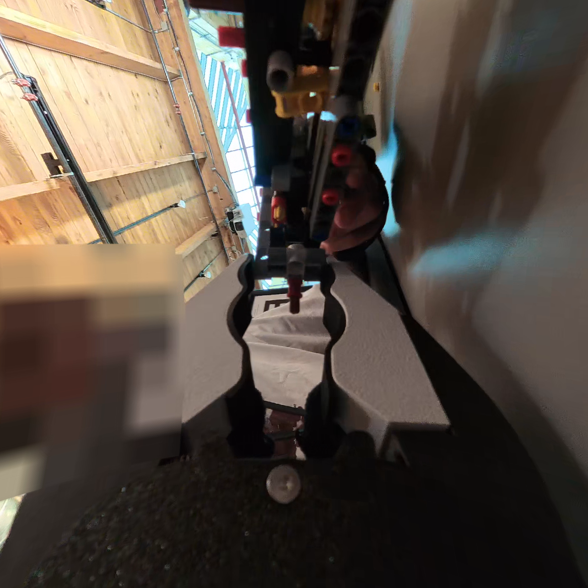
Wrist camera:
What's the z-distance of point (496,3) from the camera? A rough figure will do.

7 centimetres

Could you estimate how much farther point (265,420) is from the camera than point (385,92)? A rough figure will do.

10 centimetres

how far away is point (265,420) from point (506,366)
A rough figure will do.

30 centimetres

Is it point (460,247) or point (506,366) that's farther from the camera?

Point (460,247)

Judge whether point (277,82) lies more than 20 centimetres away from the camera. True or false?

False

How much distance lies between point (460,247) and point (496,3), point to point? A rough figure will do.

7 centimetres

